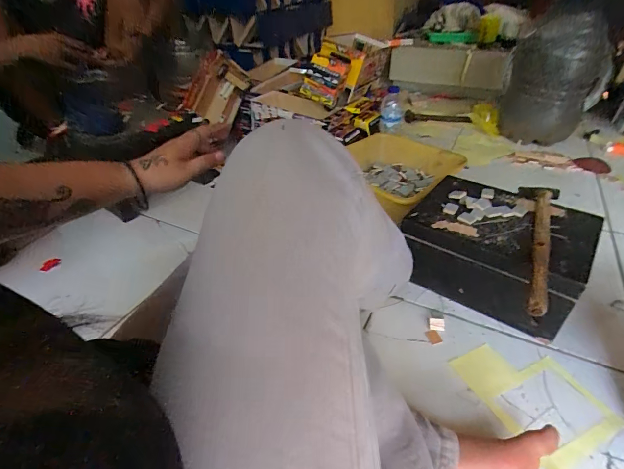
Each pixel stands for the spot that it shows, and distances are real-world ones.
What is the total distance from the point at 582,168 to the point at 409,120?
605 mm

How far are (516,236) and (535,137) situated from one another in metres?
0.767

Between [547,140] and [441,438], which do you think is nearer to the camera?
[441,438]

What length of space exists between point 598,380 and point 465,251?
256 mm

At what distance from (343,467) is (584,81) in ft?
4.288

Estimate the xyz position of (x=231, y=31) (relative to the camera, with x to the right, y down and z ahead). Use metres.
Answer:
(-0.313, -0.794, 1.377)

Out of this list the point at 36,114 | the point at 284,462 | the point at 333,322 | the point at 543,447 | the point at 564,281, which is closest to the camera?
the point at 284,462

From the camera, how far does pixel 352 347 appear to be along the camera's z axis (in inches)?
9.71

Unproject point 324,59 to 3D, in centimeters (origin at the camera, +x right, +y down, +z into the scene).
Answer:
(3.1, -45.5, 91.8)

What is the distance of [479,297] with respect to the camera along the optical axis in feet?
2.015

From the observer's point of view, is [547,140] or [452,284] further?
[547,140]

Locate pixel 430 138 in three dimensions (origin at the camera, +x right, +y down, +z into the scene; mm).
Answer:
(431, -348, 1278)

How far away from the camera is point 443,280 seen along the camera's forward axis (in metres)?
0.641

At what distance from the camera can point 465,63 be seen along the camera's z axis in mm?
1617

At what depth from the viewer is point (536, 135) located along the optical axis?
1146 millimetres

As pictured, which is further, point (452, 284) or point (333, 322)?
point (452, 284)

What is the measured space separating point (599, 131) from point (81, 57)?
1.622m

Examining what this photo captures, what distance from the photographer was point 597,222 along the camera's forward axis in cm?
59.7

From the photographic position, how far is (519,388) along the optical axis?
1.676 feet

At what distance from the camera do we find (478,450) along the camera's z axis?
0.389 metres

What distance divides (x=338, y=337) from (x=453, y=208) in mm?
482

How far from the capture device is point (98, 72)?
92.1cm

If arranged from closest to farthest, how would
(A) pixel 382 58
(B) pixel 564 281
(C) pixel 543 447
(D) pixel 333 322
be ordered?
(D) pixel 333 322 → (C) pixel 543 447 → (B) pixel 564 281 → (A) pixel 382 58
